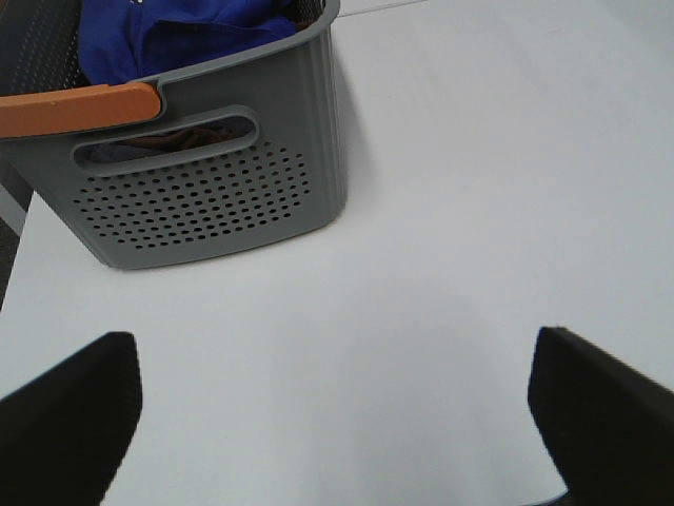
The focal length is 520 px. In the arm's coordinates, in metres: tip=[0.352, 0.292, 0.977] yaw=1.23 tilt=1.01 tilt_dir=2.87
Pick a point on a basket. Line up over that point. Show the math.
Basket: at (200, 200)
Where the gripper would land: below the image
Gap right in the image: about -0.116 m
Gap up in the image: about 0.205 m
Image right, in the arm's axes = (cos(yaw), sin(yaw)) = (cos(1.23), sin(1.23)) = (0.334, 0.942)
Image up, in the arm's axes = (-sin(yaw), cos(yaw)) = (-0.942, 0.334)
Move = gap right * image right + gap up * image up = -0.116 * (0.334, 0.942) + 0.205 * (-0.942, 0.334) = (-0.232, -0.041) m
New position = tip + move = (0.352, 0.292) + (-0.232, -0.041) = (0.120, 0.251) m
Length of the move = sqrt((-0.232)^2 + (-0.041)^2) = 0.236 m
Lined up before the move (within 0.02 m)? 0.236 >= 0.02, so no
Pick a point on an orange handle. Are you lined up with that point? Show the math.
Orange handle: at (80, 109)
Where the gripper would land: below the image
Gap right in the image: about -0.152 m
Gap up in the image: about 0.189 m
Image right, in the arm's axes = (cos(yaw), sin(yaw)) = (cos(1.23), sin(1.23)) = (0.334, 0.942)
Image up, in the arm's axes = (-sin(yaw), cos(yaw)) = (-0.942, 0.334)
Move = gap right * image right + gap up * image up = -0.152 * (0.334, 0.942) + 0.189 * (-0.942, 0.334) = (-0.229, -0.080) m
New position = tip + move = (0.352, 0.292) + (-0.229, -0.080) = (0.123, 0.212) m
Length of the move = sqrt((-0.229)^2 + (-0.080)^2) = 0.243 m
Lined up (within 0.02 m)? 0.243 >= 0.02, so no
